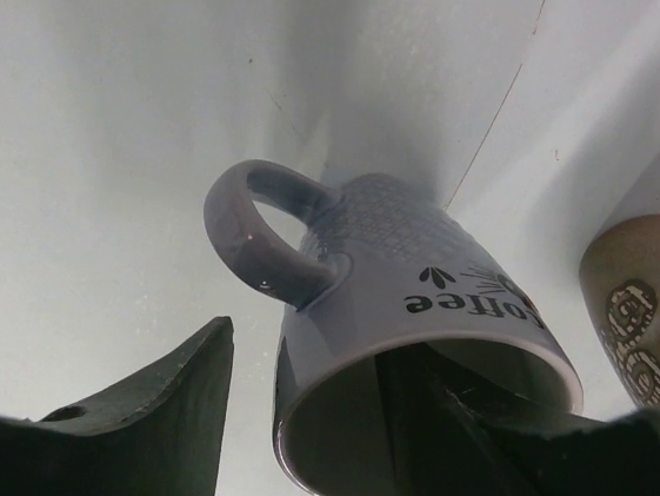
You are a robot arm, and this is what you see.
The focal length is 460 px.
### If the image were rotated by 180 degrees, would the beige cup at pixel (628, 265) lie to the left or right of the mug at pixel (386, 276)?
left

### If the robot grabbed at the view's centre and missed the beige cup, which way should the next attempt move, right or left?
right

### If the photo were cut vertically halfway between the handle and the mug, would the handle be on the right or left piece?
left

